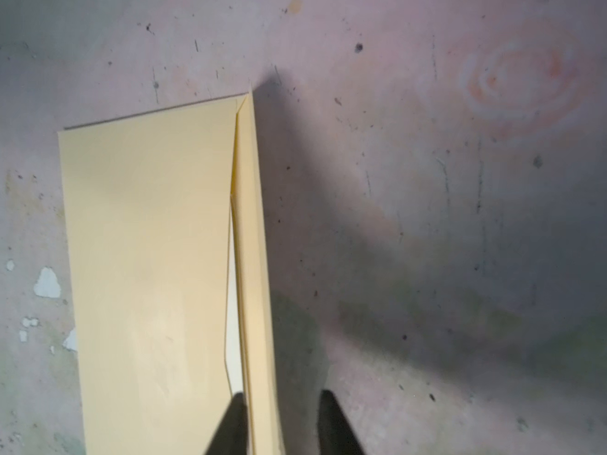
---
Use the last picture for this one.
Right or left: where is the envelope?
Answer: left
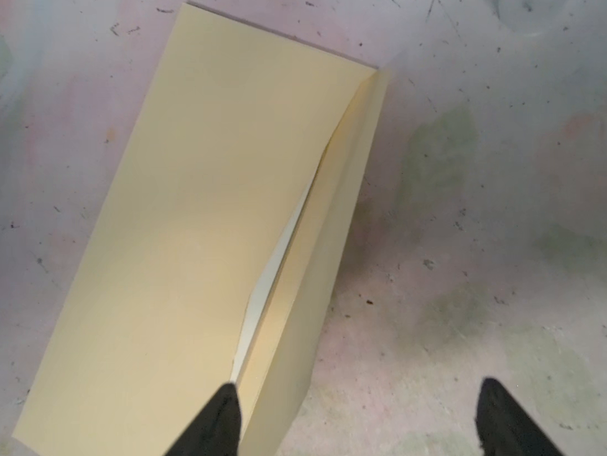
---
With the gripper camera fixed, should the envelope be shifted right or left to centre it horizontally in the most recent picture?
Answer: right
